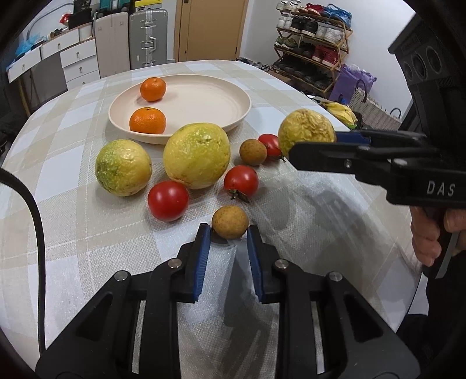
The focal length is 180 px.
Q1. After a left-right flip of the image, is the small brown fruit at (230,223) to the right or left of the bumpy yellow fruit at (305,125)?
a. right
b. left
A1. a

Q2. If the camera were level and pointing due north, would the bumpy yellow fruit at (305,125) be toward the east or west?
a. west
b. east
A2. b

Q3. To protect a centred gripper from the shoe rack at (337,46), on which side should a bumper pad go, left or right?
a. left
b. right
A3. b

